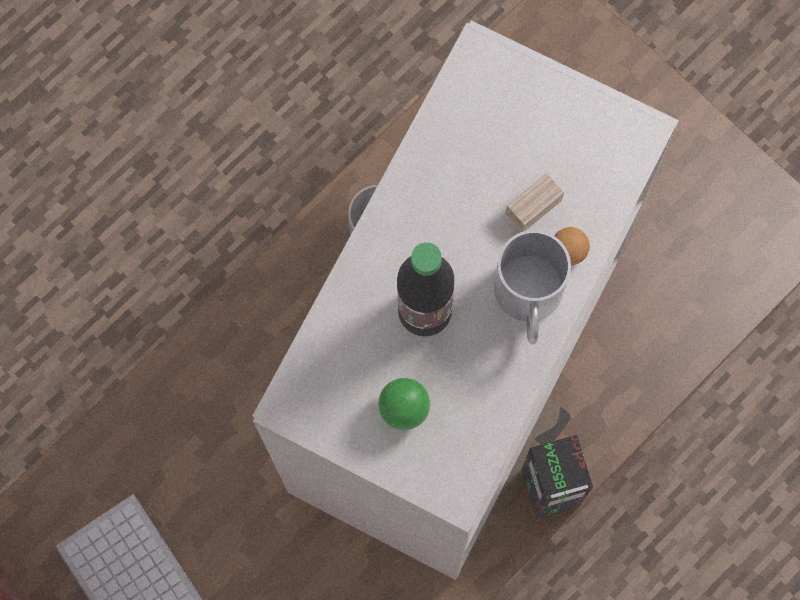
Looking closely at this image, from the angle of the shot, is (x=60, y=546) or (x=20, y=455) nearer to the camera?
(x=60, y=546)

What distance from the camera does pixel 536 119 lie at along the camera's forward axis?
2.109m

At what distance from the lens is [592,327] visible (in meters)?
2.657

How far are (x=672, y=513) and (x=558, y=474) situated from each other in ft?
3.176

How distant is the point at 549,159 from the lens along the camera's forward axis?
2098 millimetres

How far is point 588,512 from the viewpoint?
332.5 centimetres

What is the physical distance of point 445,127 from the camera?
210.7 cm

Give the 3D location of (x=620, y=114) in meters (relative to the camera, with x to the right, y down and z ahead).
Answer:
(0.252, -0.212, 2.110)

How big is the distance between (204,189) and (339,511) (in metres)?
1.136

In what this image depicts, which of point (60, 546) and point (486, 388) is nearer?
point (486, 388)

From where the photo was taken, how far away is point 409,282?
1.893 m

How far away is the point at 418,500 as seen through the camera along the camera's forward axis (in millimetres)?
2007

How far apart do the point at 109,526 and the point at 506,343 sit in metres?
0.791

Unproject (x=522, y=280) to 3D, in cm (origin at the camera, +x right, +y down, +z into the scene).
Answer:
(13.7, -2.2, 206.1)

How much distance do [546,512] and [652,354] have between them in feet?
0.931

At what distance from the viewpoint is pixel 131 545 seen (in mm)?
2571
